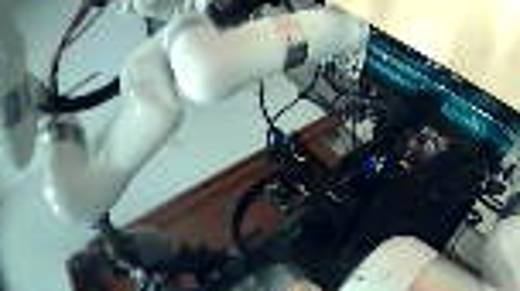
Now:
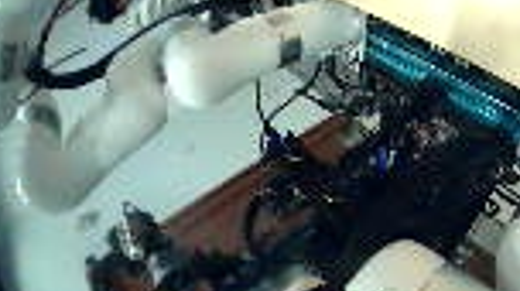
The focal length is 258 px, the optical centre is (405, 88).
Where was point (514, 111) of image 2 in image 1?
[502, 125]
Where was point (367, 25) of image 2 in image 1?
[369, 35]
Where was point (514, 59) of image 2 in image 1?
[506, 77]
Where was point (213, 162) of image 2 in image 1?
[198, 158]
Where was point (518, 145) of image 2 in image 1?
[504, 156]
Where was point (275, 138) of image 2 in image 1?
[278, 138]
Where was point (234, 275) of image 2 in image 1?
[219, 272]
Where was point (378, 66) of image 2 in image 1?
[376, 75]
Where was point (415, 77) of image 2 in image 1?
[410, 87]
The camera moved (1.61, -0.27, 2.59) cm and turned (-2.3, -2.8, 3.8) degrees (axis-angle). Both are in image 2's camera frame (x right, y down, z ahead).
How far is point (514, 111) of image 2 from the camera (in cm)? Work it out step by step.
In image 1: (502, 125)
Lens distortion: small
With the camera's turn undone = (502, 125) rotated by (2.3, 2.8, -3.8) degrees = (518, 108)
Shift in x = 518 - 514 = 4 px, too small to triangulate
Estimated depth ~ 34.8 cm
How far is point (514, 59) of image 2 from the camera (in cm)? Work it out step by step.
In image 1: (506, 77)
Lens distortion: small
With the camera's turn undone = (506, 77) rotated by (2.3, 2.8, -3.8) degrees = (520, 59)
Shift in x = 520 - 514 = 6 px, too small to triangulate
Estimated depth ~ 27.2 cm
